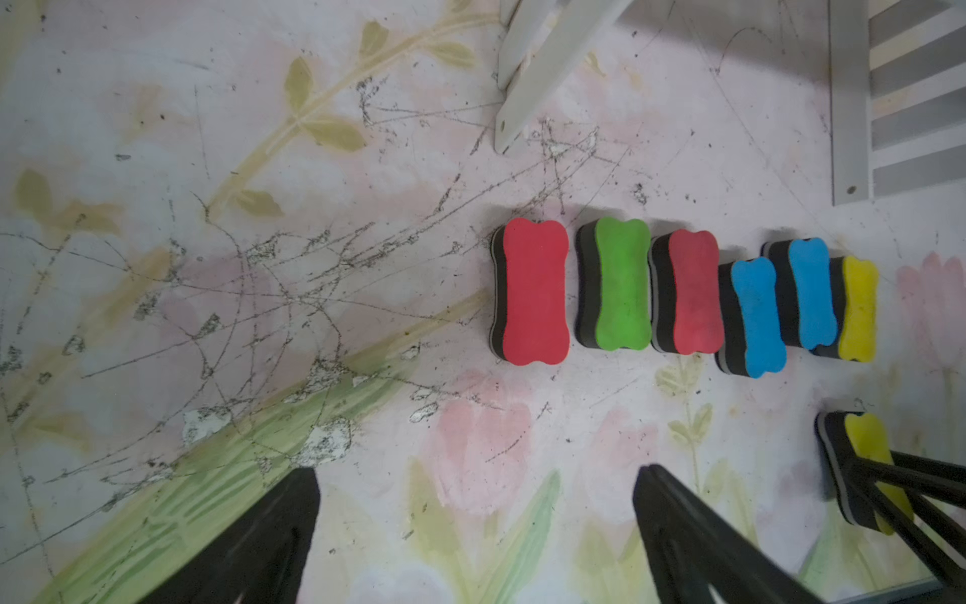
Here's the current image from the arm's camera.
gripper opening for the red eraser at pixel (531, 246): 0.036 m
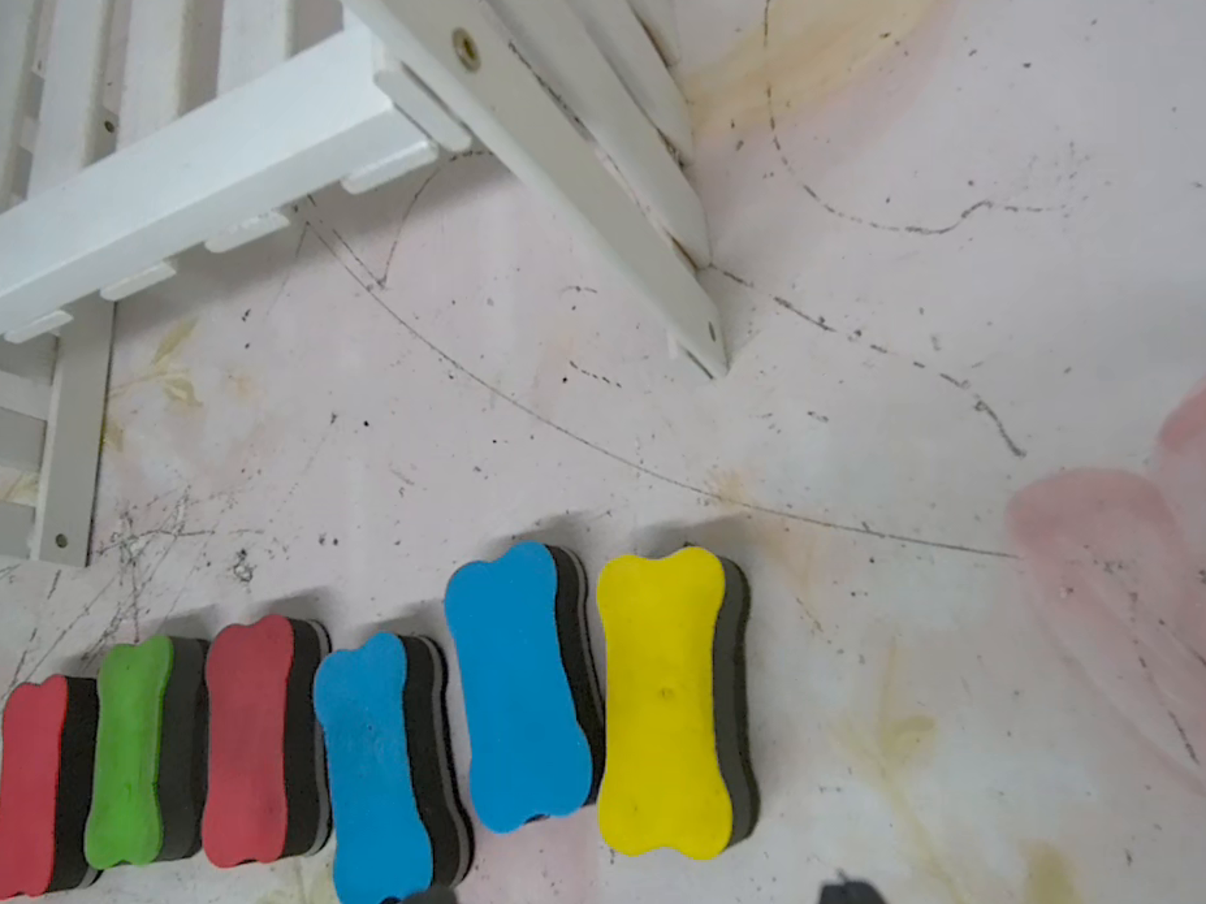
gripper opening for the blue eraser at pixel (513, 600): 0.039 m
